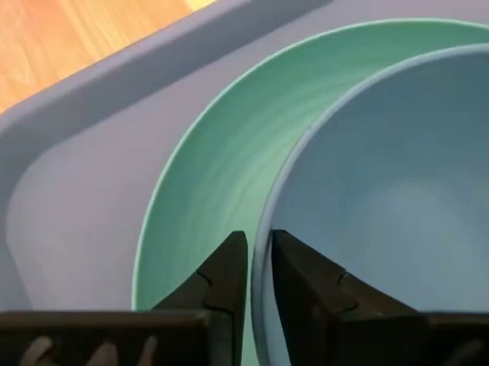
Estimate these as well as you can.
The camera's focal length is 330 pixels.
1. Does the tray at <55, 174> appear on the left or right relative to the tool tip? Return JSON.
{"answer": "left"}
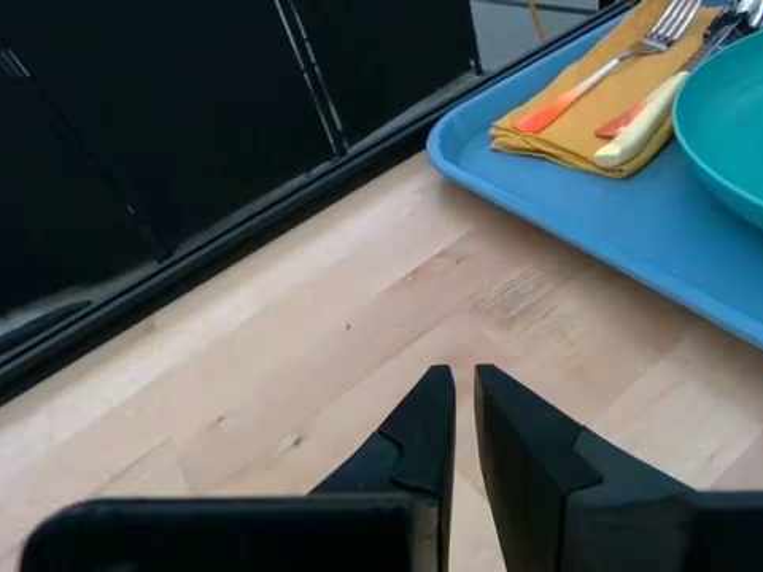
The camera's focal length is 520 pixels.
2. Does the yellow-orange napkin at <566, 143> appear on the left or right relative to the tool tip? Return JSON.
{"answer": "right"}
